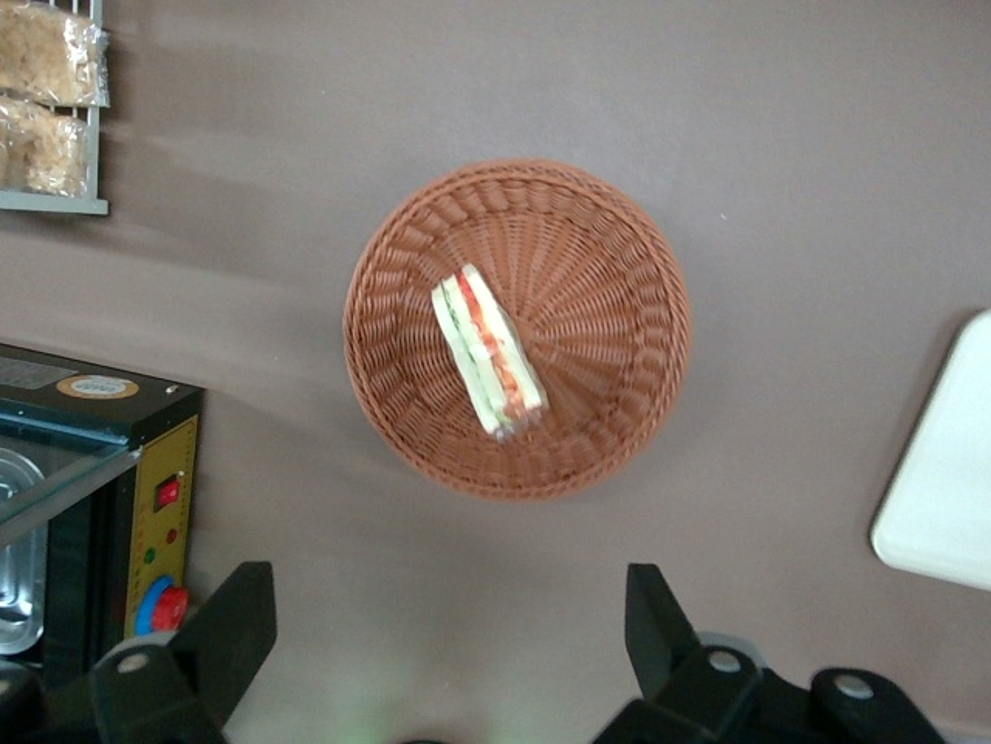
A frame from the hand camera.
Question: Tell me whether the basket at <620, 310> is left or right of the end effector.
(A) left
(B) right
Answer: (B) right

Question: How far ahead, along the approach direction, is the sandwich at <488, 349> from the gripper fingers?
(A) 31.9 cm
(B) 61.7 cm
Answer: (A) 31.9 cm

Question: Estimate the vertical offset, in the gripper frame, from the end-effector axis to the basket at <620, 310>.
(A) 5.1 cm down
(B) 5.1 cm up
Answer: (B) 5.1 cm up

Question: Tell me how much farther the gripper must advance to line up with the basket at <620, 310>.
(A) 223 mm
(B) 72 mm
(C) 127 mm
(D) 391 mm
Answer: (D) 391 mm

